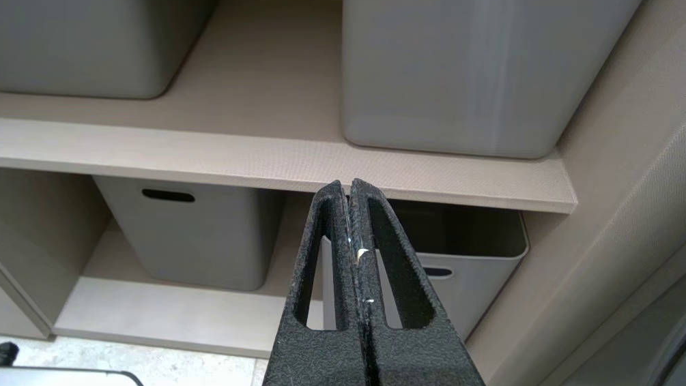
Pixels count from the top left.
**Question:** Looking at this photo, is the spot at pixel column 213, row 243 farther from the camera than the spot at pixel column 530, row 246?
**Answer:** yes

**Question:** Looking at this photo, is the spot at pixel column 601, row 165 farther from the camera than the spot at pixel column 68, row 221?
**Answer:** no

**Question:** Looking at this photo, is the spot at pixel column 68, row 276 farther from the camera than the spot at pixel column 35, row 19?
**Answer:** yes

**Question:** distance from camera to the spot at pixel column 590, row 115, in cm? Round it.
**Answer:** 42 cm

